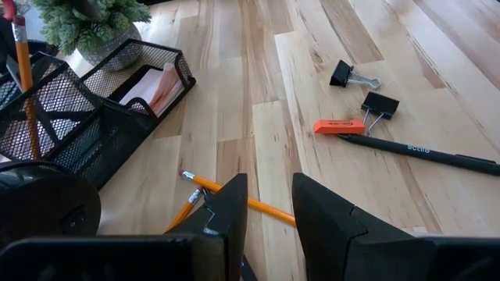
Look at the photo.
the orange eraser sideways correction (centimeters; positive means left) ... -7
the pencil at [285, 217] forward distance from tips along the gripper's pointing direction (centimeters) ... 9
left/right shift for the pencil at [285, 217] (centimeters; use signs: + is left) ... -2
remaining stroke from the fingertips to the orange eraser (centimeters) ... 16
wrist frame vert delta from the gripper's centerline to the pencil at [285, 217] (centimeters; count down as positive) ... +8
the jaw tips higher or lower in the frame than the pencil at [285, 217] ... higher
